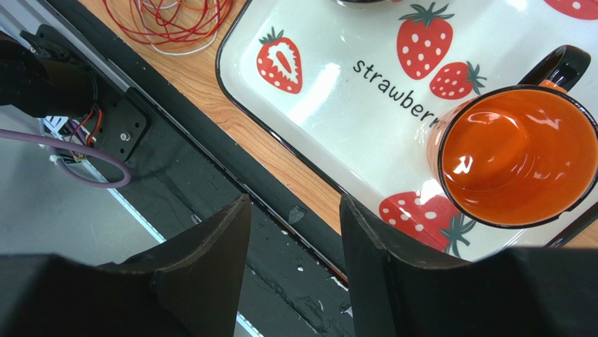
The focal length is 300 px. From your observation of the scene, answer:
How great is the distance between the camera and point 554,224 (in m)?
0.251

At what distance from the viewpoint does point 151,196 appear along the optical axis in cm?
37.3

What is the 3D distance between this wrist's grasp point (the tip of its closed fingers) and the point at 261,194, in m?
0.209

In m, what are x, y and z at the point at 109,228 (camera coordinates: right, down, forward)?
(-0.246, 0.083, 0.398)

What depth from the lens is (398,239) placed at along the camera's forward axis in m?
0.089

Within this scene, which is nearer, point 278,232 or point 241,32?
point 241,32

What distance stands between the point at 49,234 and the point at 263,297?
1.091 feet

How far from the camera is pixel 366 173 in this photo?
0.976 feet

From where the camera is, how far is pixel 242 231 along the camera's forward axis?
128mm

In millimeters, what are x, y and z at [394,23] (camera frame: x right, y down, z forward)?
(90, -130, 274)

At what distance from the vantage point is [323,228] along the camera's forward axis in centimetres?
33.7

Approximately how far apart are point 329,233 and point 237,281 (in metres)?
0.229

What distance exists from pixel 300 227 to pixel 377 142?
0.131m

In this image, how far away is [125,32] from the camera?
0.358 metres

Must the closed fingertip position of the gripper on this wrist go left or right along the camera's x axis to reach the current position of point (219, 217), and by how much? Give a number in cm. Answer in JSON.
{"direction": "left", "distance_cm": 2.7}

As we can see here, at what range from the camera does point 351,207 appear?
0.392 ft

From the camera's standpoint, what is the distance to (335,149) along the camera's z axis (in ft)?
0.994

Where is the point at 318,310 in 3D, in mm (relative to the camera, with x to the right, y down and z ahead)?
(25, 159, 332)

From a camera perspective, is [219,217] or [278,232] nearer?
[219,217]

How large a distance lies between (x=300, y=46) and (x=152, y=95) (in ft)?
0.676

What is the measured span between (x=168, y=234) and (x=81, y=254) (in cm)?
15.6

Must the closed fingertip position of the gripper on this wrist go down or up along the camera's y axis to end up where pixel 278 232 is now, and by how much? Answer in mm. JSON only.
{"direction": "down", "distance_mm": 56}

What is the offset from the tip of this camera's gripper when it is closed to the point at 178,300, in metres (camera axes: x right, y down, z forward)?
(-0.023, 0.009, -0.089)

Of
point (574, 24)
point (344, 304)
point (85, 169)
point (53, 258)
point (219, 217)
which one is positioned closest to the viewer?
point (53, 258)

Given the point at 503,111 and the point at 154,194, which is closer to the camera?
the point at 503,111

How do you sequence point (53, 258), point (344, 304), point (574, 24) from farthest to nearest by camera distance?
1. point (344, 304)
2. point (574, 24)
3. point (53, 258)

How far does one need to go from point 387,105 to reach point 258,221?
0.184 meters
